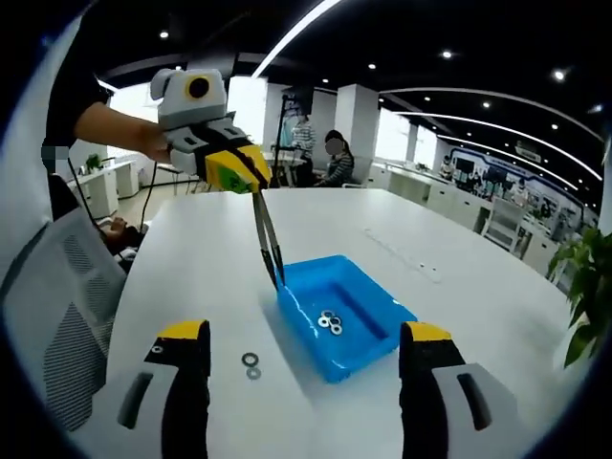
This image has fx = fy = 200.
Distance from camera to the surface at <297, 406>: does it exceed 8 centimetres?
yep
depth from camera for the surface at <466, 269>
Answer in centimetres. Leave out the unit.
40
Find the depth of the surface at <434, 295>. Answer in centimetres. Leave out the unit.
31
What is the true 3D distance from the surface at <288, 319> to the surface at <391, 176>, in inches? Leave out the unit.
125
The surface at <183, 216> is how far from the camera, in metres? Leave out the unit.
0.52
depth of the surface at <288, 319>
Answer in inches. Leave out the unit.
10
